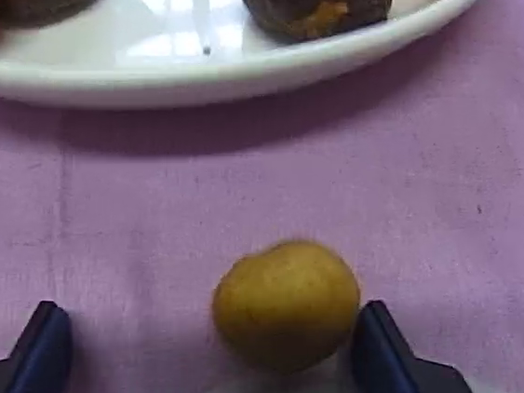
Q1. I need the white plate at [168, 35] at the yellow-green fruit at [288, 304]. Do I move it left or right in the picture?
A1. right

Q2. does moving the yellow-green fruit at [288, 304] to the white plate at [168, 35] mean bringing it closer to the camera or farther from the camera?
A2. farther

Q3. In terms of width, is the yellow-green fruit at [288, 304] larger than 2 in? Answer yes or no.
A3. No.

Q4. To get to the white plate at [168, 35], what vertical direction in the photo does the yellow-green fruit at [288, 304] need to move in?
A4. up

